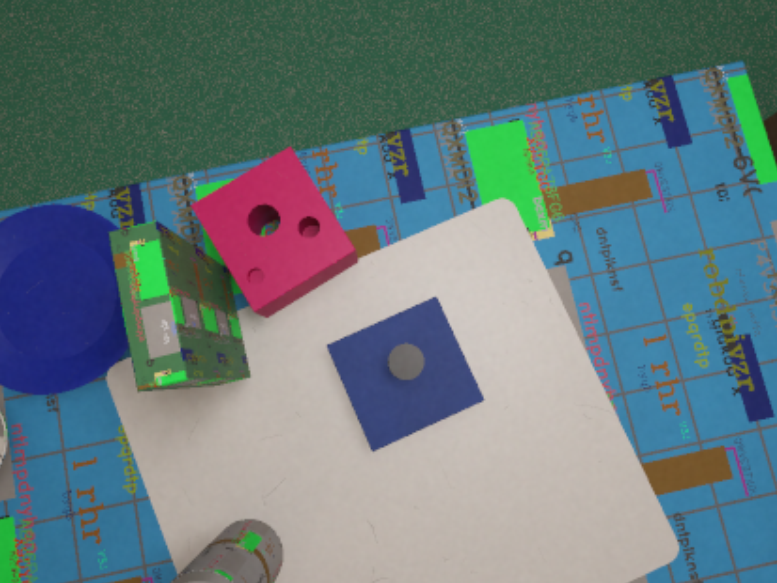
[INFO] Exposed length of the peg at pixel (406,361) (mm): 15
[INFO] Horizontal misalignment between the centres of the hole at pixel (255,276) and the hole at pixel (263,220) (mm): 42
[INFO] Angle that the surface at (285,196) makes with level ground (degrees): 0
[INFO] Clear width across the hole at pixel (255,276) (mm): 12
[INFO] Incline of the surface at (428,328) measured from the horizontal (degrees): 0
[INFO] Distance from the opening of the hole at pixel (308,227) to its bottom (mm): 27
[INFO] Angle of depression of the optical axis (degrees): 83
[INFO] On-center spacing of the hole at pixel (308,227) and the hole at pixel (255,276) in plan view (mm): 52
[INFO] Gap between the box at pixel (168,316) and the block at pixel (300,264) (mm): 6
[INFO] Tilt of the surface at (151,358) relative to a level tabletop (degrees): 0
